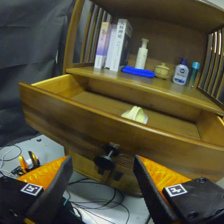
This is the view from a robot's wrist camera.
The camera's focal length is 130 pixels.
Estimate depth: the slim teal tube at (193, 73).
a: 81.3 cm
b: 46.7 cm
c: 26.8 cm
b
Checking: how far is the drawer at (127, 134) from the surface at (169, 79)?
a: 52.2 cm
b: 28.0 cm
a
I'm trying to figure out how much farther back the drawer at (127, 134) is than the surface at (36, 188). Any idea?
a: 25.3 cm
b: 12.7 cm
b
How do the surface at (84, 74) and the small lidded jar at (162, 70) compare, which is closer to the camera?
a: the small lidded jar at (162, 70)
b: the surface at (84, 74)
b
